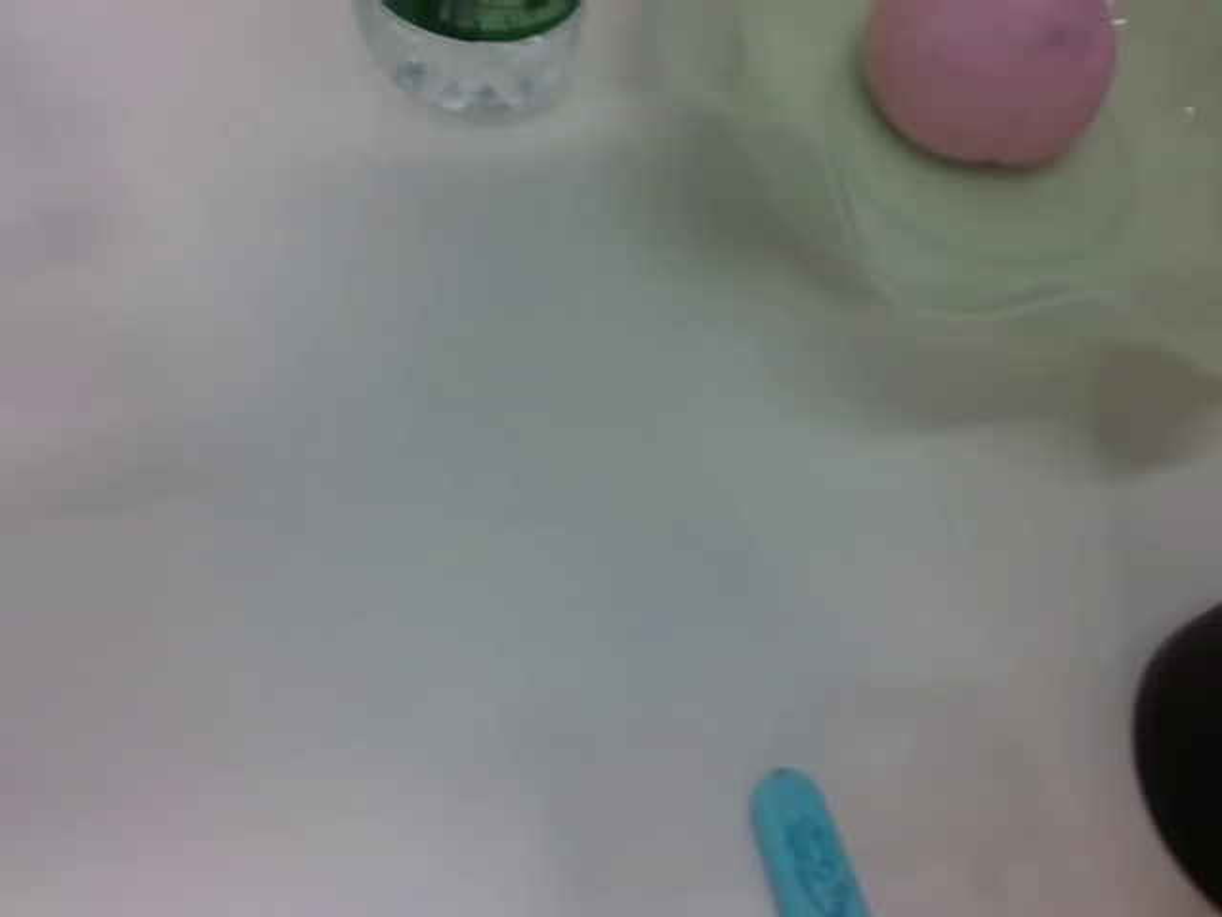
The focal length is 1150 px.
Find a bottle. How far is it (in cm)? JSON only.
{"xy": [472, 58], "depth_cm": 28.3}
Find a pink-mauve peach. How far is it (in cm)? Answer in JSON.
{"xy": [986, 81], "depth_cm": 29.1}
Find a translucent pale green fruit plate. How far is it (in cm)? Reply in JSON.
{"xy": [1100, 239], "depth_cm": 31.6}
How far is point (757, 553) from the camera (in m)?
0.260
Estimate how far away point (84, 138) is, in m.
0.282
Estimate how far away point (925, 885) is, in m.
0.231
